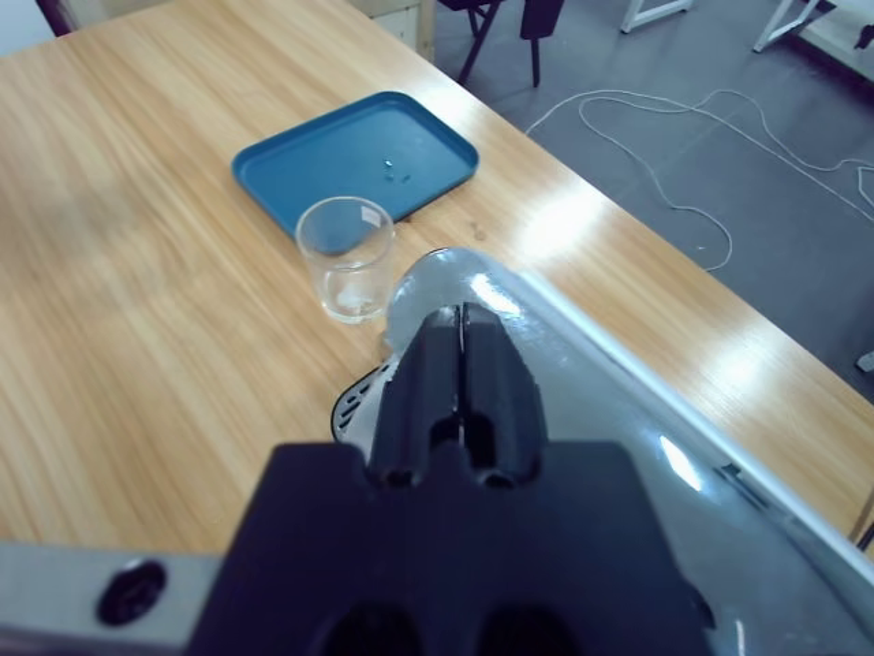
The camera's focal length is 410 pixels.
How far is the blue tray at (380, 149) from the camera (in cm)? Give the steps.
Real size ≈ 23.5 cm
Edge pixels: (264, 208), (451, 130)
Size in the image = √((451 - 264)² + (208 - 130)²) = 203 px
Depth = focal length · real size / size in the image = 410 · 23.5 / 203 = 47.5 cm
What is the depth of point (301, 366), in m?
0.336
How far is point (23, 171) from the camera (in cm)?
39.2
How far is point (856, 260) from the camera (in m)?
1.608
